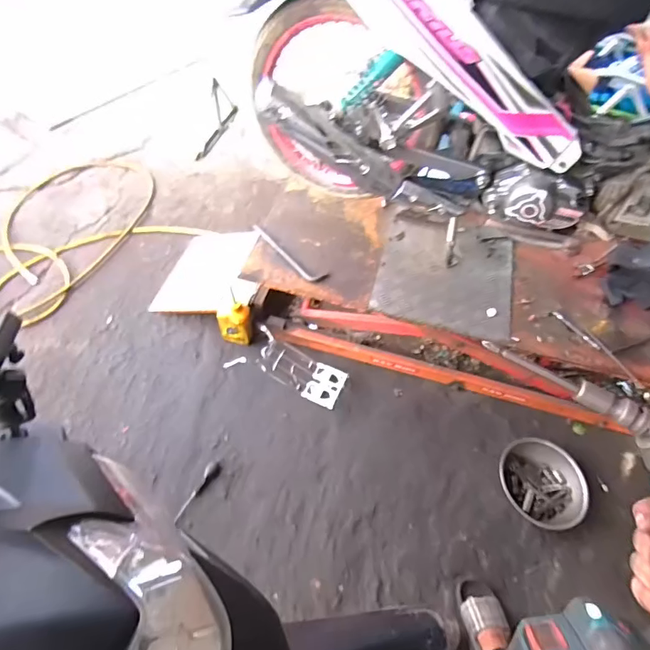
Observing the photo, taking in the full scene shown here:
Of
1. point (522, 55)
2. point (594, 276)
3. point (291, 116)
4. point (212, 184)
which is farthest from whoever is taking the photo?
point (212, 184)

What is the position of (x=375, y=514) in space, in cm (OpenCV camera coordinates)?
(15.4, 57.3, 131.1)

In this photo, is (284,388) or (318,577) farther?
(284,388)

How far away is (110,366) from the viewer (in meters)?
1.541

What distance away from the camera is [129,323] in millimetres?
1641

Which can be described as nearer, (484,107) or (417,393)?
(484,107)

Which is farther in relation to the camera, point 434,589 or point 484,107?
point 434,589

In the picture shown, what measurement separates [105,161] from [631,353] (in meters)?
2.347

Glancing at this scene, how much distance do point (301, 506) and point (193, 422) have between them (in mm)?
443

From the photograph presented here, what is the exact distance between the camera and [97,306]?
170.0 cm

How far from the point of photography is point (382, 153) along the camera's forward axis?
108.4cm

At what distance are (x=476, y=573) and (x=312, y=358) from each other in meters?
0.822

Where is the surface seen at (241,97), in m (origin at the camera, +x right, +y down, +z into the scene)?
(-0.482, -1.316, 2.502)

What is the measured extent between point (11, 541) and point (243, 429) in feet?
3.733

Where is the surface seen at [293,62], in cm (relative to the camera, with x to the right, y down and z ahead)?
(-8.3, -68.5, 113.0)

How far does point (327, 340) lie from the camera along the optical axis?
158.3 centimetres

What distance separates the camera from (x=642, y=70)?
2.063m

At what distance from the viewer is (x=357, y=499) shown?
1.334 m

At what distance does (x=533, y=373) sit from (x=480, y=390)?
194 mm

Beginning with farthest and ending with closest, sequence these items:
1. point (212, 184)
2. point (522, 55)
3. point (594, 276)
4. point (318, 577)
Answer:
point (212, 184), point (594, 276), point (318, 577), point (522, 55)

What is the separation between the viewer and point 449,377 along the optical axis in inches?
61.00

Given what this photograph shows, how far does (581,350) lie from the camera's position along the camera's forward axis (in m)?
1.195

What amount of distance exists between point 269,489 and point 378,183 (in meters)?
0.943
